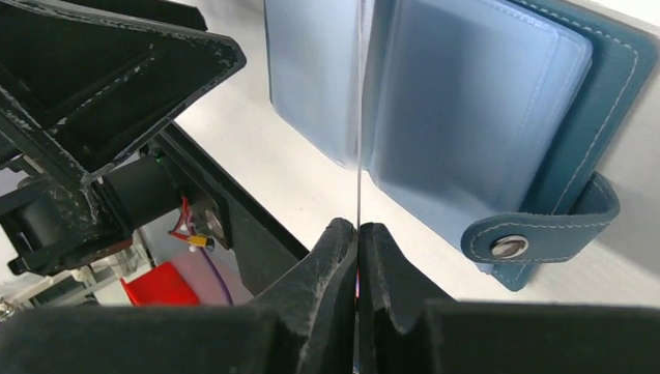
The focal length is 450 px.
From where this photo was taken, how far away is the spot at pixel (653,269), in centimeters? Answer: 12.6
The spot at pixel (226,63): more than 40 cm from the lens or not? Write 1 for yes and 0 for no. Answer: 0
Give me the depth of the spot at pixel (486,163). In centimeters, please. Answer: 14.5
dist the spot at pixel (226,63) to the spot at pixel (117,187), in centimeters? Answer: 29.0
